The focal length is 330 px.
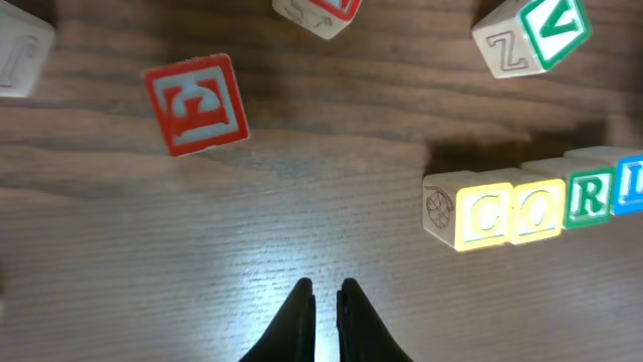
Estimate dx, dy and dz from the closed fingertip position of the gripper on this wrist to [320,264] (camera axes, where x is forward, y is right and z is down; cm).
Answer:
(7.4, -0.1, 0.9)

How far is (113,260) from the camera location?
0.474 ft

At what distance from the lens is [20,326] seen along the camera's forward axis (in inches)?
5.56

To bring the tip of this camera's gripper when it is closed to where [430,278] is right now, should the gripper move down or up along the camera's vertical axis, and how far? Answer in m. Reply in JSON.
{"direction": "down", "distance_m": 0.022}

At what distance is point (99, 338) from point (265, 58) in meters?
0.149

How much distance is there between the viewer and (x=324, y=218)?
164 mm

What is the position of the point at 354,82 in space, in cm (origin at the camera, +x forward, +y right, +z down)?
(15.3, 1.4, -4.6)

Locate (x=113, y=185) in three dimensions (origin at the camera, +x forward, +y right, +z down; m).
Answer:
(0.138, -0.090, 0.002)

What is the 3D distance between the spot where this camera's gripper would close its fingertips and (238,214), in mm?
72

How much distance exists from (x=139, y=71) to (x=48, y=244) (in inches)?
3.26

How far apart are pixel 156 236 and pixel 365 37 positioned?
0.131 metres

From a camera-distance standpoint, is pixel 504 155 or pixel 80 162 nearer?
pixel 80 162

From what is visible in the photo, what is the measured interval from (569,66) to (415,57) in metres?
0.094

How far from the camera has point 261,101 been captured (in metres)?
0.145

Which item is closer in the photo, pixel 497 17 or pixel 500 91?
pixel 497 17

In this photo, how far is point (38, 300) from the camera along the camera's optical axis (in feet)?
0.462

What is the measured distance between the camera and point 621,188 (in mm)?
166

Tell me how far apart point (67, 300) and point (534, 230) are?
220mm

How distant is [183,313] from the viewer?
0.515ft

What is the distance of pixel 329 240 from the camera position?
0.548 feet

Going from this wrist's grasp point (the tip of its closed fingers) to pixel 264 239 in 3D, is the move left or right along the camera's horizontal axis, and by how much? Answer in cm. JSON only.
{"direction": "left", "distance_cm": 2.8}

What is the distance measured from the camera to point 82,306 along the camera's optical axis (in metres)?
0.145

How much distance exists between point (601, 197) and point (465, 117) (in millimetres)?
79

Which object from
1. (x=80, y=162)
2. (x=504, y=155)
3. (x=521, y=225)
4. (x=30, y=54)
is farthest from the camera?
(x=504, y=155)

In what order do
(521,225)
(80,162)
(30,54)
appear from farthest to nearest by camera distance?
(521,225)
(80,162)
(30,54)

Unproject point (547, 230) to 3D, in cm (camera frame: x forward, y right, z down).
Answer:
(16.1, 11.1, 2.5)

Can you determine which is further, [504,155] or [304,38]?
[504,155]
